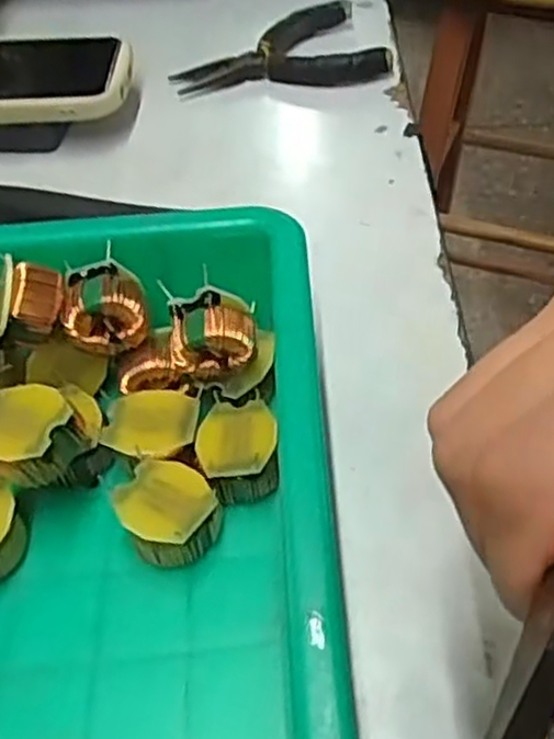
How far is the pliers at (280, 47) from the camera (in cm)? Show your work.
Opposite edges: (169, 78), (392, 55)
Physical size across the view ≈ 13.9 cm
Apparent size = √((392 − 169)² + (78 − 55)²) = 224 px
Focal length ≈ 790 px
Distance = focal length × physical size ÷ apparent size = 790 × 13.9 ÷ 224 = 49.0 cm
